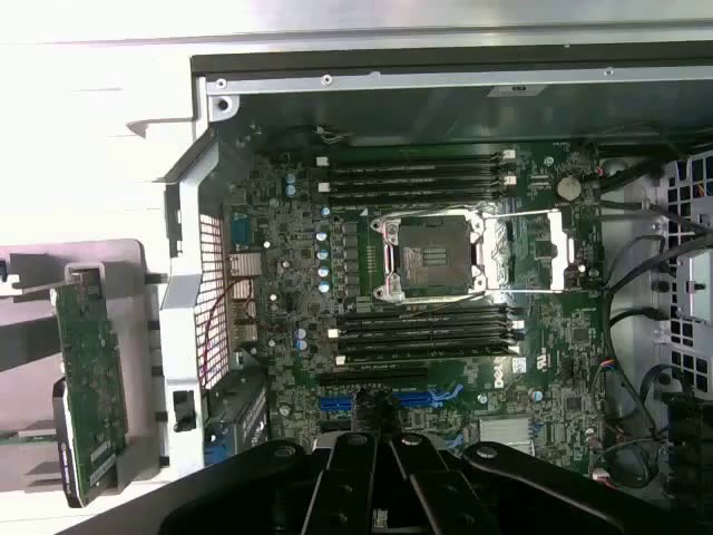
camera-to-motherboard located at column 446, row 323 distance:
14.2 inches
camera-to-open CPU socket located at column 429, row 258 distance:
14.1 inches
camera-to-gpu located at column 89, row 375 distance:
12.3 inches
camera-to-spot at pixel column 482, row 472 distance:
3.7 inches
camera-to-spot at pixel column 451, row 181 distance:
14.0 inches
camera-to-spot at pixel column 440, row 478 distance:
3.5 inches
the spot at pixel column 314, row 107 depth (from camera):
9.4 inches
